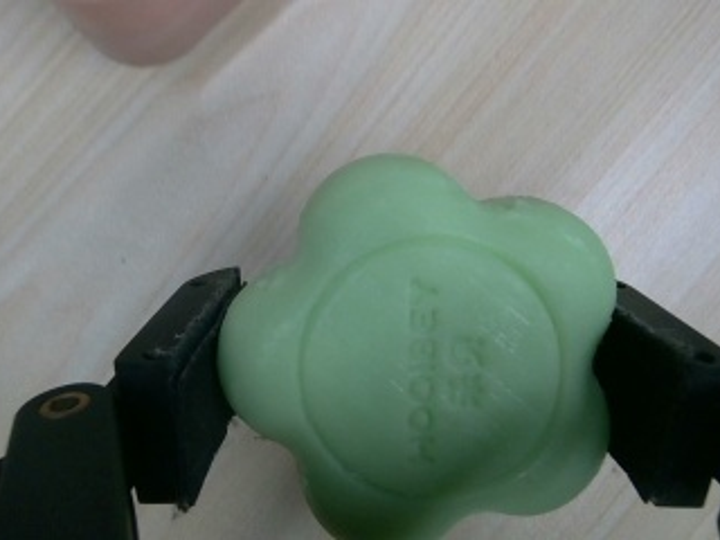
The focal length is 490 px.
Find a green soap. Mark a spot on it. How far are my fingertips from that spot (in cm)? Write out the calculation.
Where the fingertips would meet: at (399, 302), depth ≈ 11.4 cm
Green soap: at (408, 343), depth ≈ 6.8 cm
Ahead = object depth - fingertip depth = 6.8 - 11.4 = -4.6 cm
Right of the fingertips ≈ -0.3 cm
Down from the fingertips ≈ 0.3 cm
Straight-line distance = √(ahead² + right² + down²) = √((-4.6)² + (-0.3)² + 0.3²) = 4.6 cm
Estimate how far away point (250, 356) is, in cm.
7.1
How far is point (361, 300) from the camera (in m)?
0.07
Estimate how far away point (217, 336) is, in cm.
7.7
